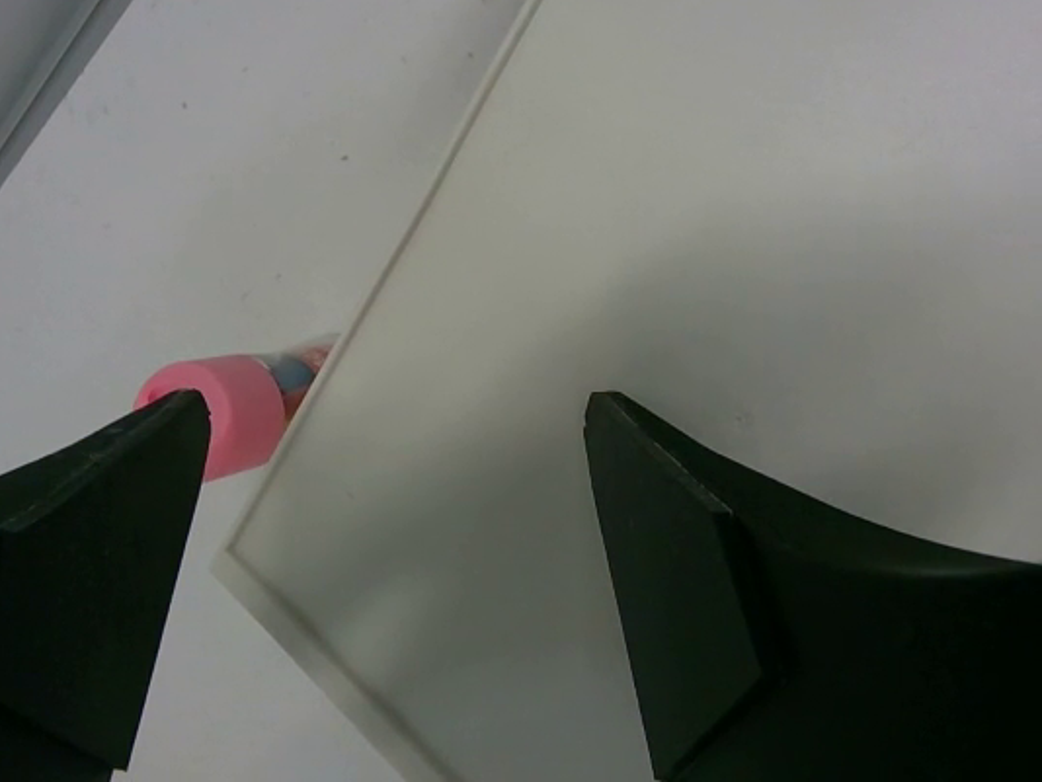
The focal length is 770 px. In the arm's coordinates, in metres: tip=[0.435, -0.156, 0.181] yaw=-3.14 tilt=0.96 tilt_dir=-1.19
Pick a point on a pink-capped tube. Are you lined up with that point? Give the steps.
Pink-capped tube: pixel (235, 412)
Where the gripper would land if lowered vertically: (440, 397)
Gap right in the picture ≈ -0.096 m
Gap up in the picture ≈ -0.014 m
Picture right, in the arm's axes = (cos(yaw), sin(yaw)) = (cos(-3.14), sin(-3.14)) = (-1.000, -0.002)
Picture up, in the arm's axes = (-sin(yaw), cos(yaw)) = (0.002, -1.000)
Move = gap right * picture right + gap up * picture up = -0.096 * (-1.000, -0.002) + (-0.014) * (0.002, -1.000) = (0.096, 0.014) m
New position = tip + move = (0.435, -0.156) + (0.096, 0.014) = (0.531, -0.142) m
Length of the move = sqrt(0.096^2 + 0.014^2) = 0.097 m
Lined up (within 0.02 m)? 0.097 >= 0.02, so no
